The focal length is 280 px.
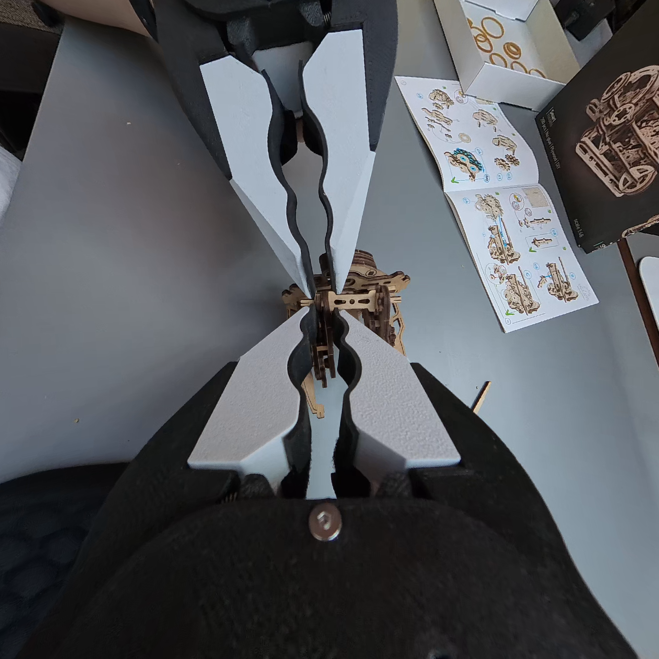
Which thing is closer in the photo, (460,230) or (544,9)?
(460,230)

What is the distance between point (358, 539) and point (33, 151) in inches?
11.68

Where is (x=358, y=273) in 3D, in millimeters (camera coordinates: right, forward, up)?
(16, 158, 32)

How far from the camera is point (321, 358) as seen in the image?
155 mm

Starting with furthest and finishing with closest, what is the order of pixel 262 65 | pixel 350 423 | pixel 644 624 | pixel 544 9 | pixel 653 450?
pixel 544 9 > pixel 653 450 > pixel 644 624 > pixel 262 65 > pixel 350 423

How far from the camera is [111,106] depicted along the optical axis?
0.696ft

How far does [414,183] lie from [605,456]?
1.016ft

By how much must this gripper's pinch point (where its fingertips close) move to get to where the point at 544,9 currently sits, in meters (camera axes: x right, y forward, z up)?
(0.306, 0.237, 0.439)

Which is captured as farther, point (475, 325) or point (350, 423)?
point (475, 325)

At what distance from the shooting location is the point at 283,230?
0.13 metres

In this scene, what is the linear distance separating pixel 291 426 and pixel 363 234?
20.8cm

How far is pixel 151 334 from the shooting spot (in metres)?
0.18

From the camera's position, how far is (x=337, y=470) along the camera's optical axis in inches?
7.41

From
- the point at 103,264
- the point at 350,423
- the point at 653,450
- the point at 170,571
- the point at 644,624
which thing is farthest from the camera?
the point at 653,450

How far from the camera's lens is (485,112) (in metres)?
0.34

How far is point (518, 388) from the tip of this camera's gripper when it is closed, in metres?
0.20

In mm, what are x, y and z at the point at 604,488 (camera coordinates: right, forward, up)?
(239, 241, -139)

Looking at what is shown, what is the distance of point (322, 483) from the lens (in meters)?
0.18

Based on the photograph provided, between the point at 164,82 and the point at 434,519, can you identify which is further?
the point at 164,82

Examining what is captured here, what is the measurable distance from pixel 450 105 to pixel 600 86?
0.486ft

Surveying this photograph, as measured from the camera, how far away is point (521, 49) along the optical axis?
0.40 meters

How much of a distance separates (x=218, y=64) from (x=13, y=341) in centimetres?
18.5

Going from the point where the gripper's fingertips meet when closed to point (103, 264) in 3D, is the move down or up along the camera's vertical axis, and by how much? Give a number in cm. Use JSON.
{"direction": "up", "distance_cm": 3.0}

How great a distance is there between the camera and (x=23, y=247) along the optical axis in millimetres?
173

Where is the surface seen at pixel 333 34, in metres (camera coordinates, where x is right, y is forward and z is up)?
(0.002, 0.105, 0.112)

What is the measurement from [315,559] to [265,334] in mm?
163

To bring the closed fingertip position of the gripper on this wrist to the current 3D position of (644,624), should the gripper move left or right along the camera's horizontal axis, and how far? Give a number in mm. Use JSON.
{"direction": "right", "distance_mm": 250}
